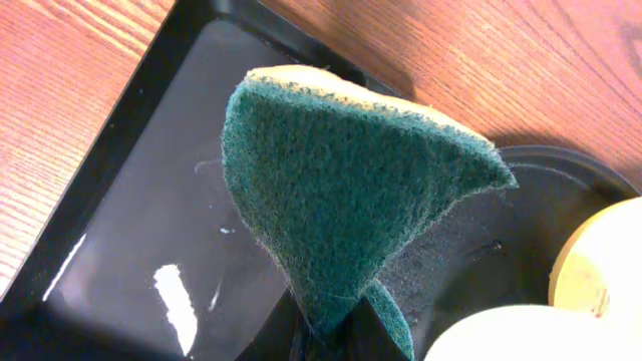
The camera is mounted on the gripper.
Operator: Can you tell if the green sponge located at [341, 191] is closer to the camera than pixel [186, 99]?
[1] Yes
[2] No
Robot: [1]
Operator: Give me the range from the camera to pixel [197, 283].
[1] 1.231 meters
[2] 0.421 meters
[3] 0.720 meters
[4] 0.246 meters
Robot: [4]
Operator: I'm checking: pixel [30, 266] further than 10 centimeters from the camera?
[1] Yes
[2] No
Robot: [1]
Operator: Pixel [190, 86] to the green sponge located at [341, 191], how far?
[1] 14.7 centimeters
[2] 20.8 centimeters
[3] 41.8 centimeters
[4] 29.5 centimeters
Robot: [2]
